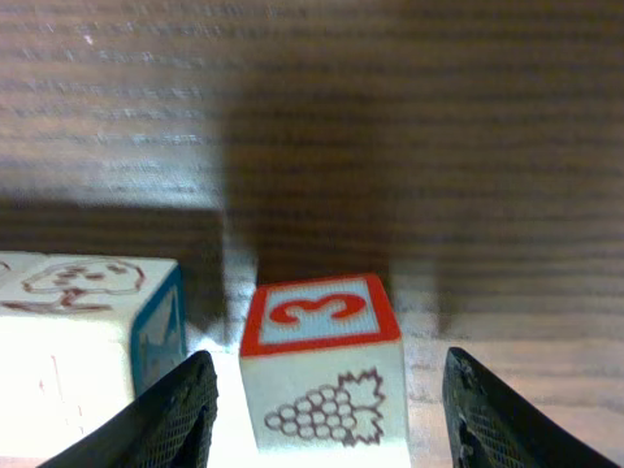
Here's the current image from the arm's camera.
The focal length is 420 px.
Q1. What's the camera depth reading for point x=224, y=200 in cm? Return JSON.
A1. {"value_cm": 9.6}

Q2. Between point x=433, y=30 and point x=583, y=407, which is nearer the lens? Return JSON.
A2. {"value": "point x=433, y=30"}

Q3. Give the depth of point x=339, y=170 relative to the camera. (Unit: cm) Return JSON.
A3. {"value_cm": 9.4}

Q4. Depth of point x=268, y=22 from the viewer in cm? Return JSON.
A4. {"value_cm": 8.5}

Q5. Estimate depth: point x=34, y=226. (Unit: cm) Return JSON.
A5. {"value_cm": 9.8}

